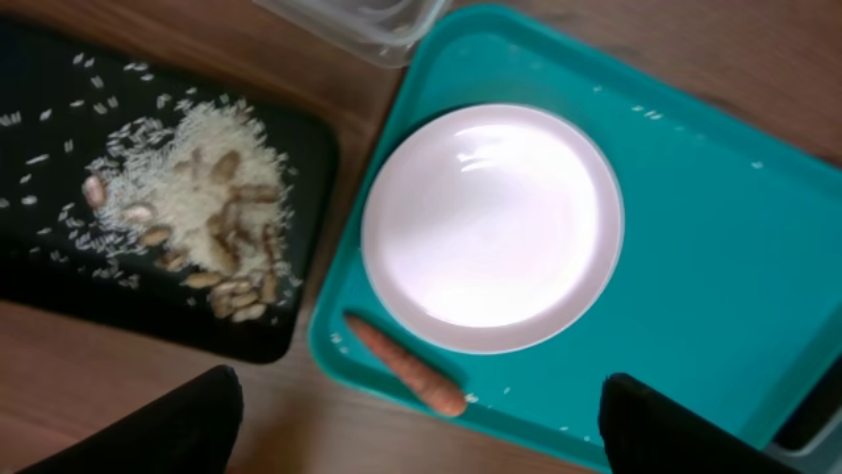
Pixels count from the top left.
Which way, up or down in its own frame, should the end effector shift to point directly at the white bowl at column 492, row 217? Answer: Down
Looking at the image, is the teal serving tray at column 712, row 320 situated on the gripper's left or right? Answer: Right
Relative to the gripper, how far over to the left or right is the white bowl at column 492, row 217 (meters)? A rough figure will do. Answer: 0.05 m to the right
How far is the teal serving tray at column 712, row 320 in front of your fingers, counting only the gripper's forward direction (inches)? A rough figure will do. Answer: 9 in
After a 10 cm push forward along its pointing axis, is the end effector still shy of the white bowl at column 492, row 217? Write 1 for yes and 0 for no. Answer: 1
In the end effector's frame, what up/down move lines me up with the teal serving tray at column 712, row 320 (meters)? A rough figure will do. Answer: 0.15 m down
